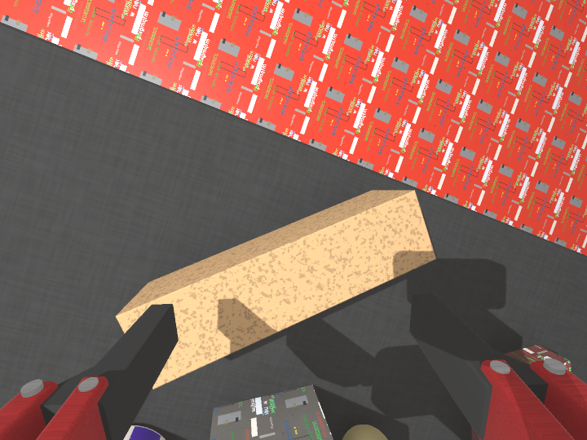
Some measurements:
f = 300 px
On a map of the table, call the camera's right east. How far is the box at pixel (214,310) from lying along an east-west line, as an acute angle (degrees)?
21°

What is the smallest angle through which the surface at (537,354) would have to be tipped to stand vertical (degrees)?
0°

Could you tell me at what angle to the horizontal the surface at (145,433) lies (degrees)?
90°

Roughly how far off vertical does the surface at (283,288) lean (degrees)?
90°

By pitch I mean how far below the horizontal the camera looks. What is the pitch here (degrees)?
78°

